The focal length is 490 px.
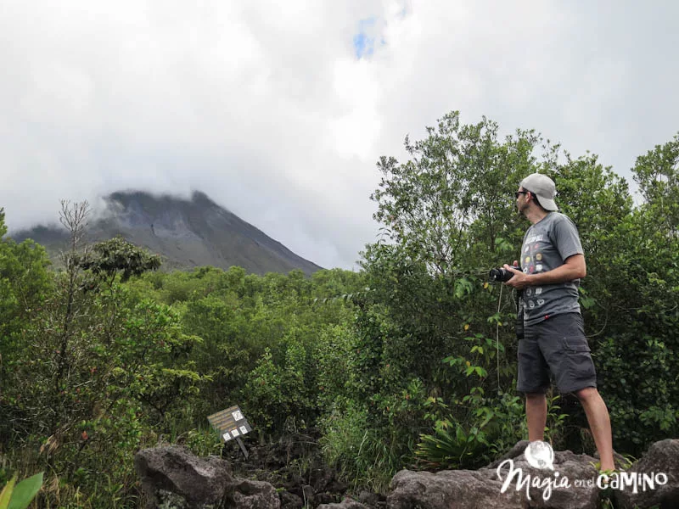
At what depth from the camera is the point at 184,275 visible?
126 ft

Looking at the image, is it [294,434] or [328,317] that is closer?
[294,434]

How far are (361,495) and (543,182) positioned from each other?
255 centimetres

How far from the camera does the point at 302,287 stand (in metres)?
37.7

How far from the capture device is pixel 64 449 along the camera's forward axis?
360 centimetres

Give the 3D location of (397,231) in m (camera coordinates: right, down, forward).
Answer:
(0.65, -0.26, 5.48)

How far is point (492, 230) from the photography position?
516 cm

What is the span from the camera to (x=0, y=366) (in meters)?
3.81

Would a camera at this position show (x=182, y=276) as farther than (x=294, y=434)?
Yes

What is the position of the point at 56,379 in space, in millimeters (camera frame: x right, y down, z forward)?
(-2052, 908, 3543)

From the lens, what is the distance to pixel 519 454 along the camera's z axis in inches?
125

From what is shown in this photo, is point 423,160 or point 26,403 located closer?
point 26,403

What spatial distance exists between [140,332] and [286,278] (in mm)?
35650

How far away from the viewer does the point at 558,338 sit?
296 centimetres

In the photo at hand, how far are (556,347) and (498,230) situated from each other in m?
2.37

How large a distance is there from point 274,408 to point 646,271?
19.3 feet

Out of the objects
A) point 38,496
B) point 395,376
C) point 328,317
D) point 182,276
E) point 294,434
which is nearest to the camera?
point 38,496

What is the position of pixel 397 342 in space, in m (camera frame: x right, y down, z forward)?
(0.56, 0.85, 4.71)

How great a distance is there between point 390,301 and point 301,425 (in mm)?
4052

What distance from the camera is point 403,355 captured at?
481 centimetres

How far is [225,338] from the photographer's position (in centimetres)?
845

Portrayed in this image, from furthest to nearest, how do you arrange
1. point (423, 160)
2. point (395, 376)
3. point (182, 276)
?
point (182, 276), point (423, 160), point (395, 376)

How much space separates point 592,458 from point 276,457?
12.9 ft
